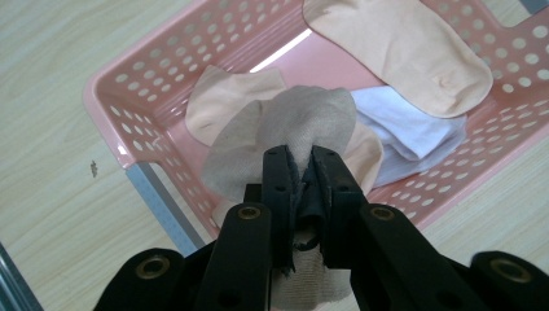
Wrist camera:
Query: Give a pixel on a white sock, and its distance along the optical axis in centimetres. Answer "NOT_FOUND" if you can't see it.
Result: x=414, y=127, 23.7 centimetres
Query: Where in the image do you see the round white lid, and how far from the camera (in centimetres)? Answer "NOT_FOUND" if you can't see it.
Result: NOT_FOUND
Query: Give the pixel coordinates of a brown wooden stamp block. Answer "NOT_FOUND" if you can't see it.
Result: NOT_FOUND
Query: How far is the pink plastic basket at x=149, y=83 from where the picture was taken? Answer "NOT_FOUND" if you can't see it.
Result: approx. 22.6 centimetres
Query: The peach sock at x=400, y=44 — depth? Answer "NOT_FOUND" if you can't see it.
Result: approx. 26.2 centimetres
